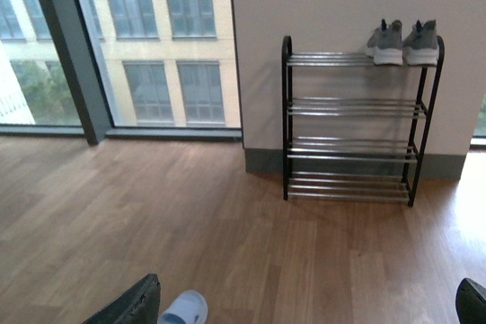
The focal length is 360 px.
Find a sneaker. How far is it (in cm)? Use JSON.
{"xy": [384, 47], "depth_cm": 106.6}
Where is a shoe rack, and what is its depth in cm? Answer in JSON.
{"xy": [306, 153], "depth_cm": 141.3}
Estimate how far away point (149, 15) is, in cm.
163.0
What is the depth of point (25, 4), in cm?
169.0
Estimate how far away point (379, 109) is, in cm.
130.6
